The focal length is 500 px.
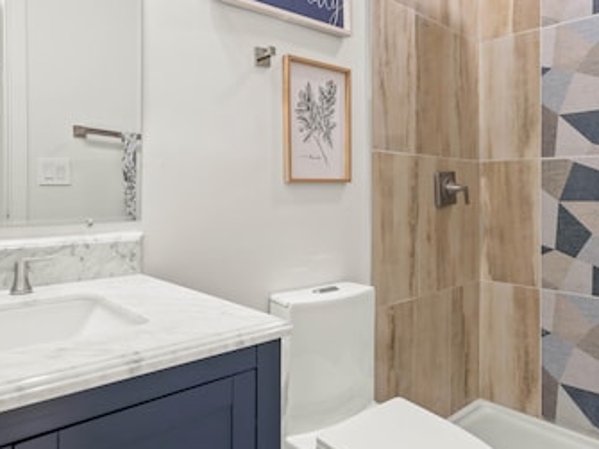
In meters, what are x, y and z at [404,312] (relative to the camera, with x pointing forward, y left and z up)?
(1.90, -0.40, -0.33)

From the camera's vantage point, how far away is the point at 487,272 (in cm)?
232

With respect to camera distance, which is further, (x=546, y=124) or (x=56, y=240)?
(x=546, y=124)

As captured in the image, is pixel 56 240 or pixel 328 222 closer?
pixel 56 240

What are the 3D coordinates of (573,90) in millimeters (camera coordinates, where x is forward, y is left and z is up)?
(2009, -1100, 542)

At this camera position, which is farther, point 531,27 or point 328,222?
point 531,27

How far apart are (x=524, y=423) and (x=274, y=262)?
4.72ft

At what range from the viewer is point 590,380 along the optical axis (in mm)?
2028

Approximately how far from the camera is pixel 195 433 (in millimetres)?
732

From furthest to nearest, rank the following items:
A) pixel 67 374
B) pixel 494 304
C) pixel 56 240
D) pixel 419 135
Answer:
pixel 494 304 → pixel 419 135 → pixel 56 240 → pixel 67 374

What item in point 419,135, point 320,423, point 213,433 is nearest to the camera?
point 213,433

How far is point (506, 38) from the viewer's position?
7.21 ft

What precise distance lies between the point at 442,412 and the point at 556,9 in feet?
5.67

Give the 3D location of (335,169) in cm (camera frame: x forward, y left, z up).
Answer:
(165, -12, 19)

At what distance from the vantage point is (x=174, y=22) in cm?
128

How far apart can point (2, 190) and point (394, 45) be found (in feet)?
4.50

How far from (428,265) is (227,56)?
1.14m

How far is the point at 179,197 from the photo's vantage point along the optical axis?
1.31 metres

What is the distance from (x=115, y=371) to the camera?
2.09 feet

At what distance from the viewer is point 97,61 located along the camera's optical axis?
1.18 m

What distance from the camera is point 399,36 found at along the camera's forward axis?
1.84 meters

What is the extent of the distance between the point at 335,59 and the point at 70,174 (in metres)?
0.93

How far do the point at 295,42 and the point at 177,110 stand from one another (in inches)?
18.9
